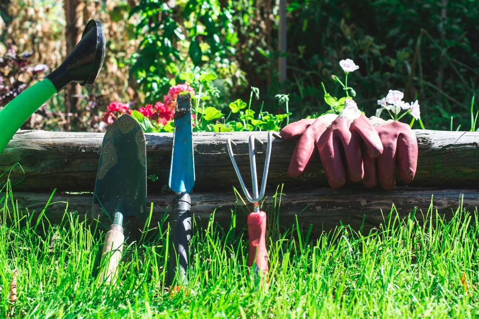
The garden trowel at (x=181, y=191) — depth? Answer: 99.5 centimeters
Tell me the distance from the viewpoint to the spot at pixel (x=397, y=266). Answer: 95.1 centimeters
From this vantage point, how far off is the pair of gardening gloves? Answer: 100.3 centimeters
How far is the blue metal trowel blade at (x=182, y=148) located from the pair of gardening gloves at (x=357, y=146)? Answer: 29.6 centimeters
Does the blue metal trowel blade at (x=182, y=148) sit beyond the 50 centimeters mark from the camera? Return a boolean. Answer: True
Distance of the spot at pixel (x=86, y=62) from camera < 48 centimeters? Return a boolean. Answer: False
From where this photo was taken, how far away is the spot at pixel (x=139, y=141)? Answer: 105.3 centimeters
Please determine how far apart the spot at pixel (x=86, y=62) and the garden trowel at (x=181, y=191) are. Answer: 26.4 centimeters
